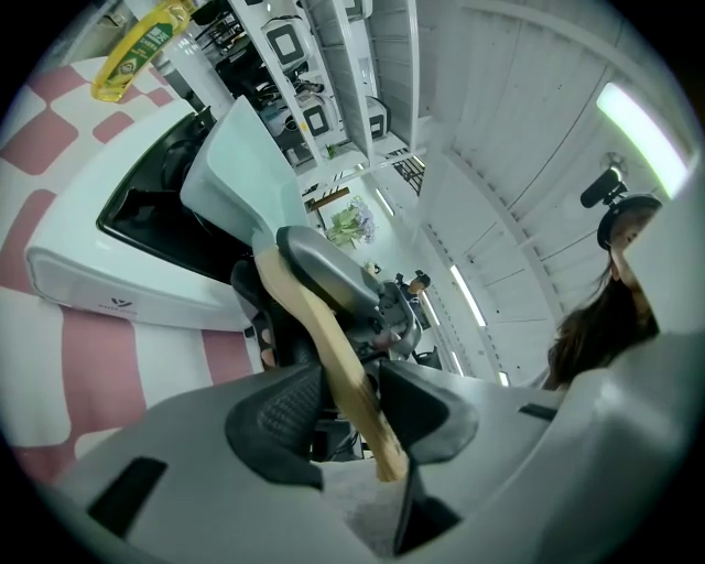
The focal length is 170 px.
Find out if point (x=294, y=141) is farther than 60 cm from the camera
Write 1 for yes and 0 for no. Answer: 1
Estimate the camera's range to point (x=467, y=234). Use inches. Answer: ~98.9 in.
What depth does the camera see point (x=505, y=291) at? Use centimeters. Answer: ~209.0 cm.
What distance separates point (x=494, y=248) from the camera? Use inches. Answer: ~79.6 in.
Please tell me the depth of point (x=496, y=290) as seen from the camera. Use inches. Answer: ~90.5 in.
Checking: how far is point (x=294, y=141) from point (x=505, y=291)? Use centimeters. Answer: ~352.0 cm.
